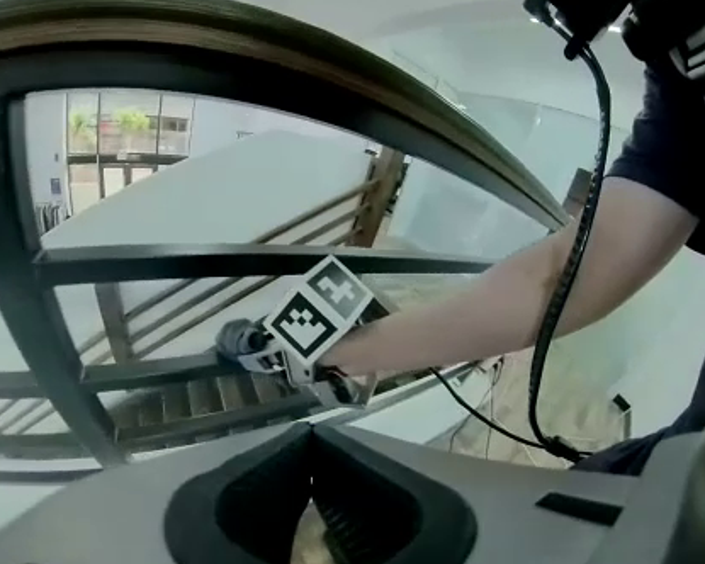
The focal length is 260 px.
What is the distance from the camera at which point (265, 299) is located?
206.1cm

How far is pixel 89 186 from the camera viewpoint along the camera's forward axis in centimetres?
439.3

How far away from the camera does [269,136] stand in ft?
4.939

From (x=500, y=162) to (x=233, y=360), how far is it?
50.8 centimetres

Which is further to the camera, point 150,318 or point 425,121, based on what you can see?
point 150,318

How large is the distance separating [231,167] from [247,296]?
3.283 feet

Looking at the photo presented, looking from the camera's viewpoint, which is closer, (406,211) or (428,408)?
(428,408)

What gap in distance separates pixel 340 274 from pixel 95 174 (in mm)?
8182

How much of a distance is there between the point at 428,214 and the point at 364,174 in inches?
82.48

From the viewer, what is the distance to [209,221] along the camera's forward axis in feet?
5.102

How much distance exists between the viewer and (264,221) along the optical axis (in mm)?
1772

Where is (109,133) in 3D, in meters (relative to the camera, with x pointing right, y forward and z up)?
(-5.825, 4.233, 3.946)

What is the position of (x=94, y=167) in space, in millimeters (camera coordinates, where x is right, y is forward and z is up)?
(-6378, 4311, 3155)

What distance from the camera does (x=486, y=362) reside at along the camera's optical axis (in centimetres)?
116.4

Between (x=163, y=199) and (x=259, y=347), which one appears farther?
(x=163, y=199)

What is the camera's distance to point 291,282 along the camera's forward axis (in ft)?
6.946

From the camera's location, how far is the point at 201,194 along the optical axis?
1.443m
